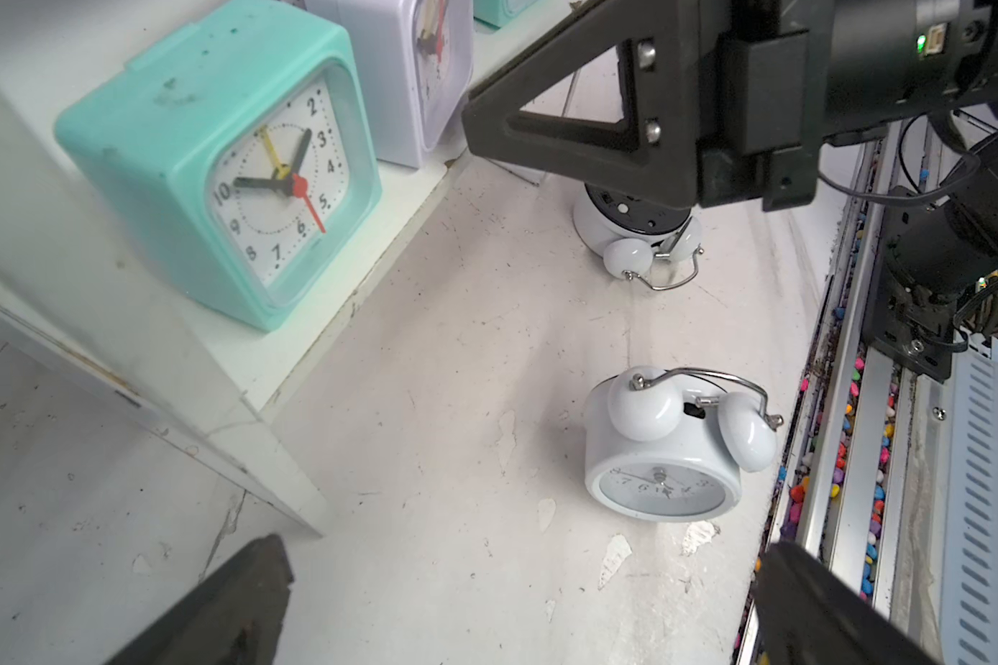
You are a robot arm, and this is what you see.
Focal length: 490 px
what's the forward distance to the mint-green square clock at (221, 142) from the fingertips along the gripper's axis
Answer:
1.6 in
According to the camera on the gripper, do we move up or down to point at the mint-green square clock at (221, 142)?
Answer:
up
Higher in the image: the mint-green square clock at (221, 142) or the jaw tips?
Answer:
the mint-green square clock at (221, 142)
